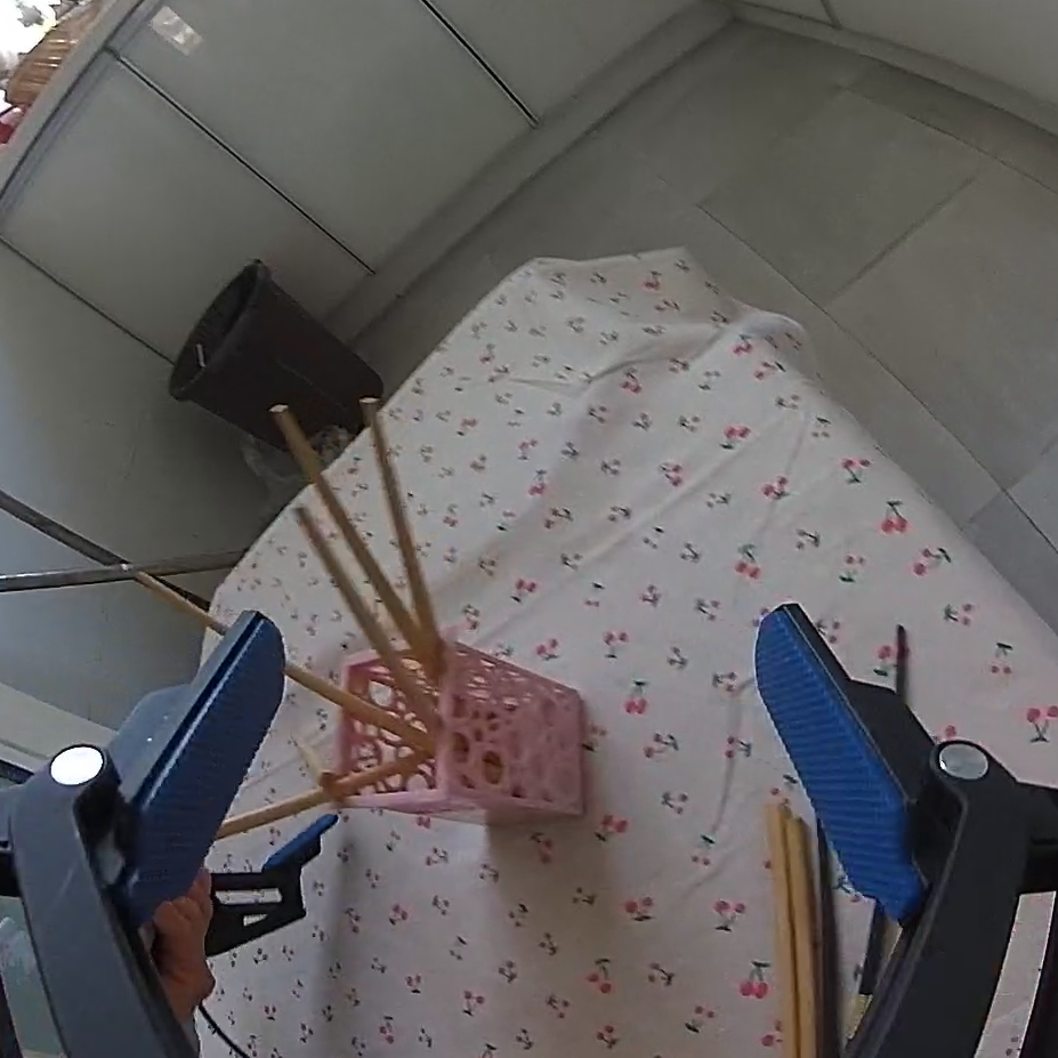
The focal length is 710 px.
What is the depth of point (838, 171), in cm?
78.6
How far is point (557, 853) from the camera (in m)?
0.308
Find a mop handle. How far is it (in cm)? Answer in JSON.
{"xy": [3, 501], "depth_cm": 63.7}
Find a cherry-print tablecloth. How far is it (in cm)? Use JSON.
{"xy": [651, 482], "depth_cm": 39.8}
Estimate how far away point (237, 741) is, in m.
0.089
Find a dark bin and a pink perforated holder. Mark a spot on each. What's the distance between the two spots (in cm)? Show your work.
Dark bin: at (263, 356), depth ≈ 100.2 cm
Pink perforated holder: at (474, 739), depth ≈ 27.7 cm
Offset in the image plane ≈ 44.5 cm
Depth offset = 100.2 - 27.7 = 72.5 cm
Total distance = √(offset in the image plane² + depth offset²) = √(44.5² + 72.5²) = 85.1 cm
